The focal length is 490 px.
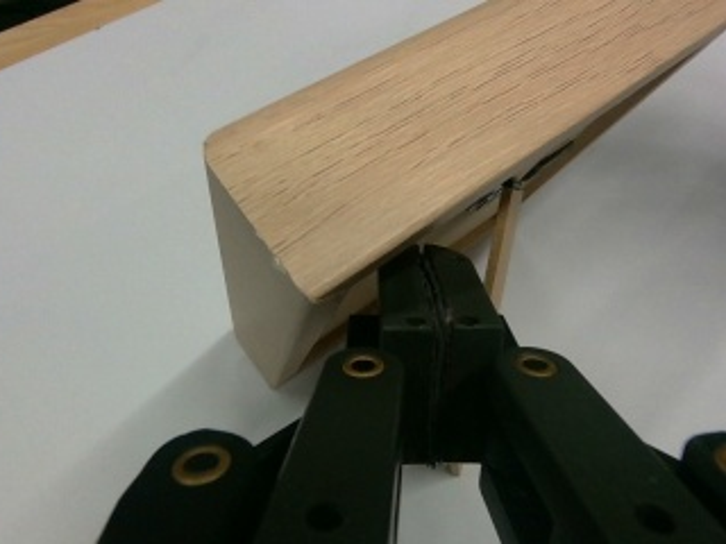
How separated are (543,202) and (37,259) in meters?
0.22

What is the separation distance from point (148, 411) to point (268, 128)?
14.0 centimetres

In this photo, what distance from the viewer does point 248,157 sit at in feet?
0.21

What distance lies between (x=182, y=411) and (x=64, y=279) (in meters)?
0.09

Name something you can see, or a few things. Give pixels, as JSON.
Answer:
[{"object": "thin wooden strip", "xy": [504, 243]}]

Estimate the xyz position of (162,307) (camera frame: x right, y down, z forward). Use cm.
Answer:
(-7.9, 1.4, 19.7)

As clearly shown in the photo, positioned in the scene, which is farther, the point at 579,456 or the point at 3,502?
the point at 3,502

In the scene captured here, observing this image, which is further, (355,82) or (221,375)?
(221,375)

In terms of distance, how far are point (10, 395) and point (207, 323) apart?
72mm

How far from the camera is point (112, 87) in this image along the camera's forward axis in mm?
290

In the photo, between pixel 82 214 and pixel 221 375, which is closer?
pixel 221 375

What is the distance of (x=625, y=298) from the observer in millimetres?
189

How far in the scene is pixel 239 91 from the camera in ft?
0.92

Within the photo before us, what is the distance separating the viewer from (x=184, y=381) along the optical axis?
17.8 cm

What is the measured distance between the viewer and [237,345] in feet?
0.61

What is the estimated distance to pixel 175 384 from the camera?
17.7 centimetres

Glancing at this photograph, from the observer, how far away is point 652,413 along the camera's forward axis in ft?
0.53

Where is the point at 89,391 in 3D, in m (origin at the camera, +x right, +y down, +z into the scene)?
(-0.098, 0.043, 0.177)
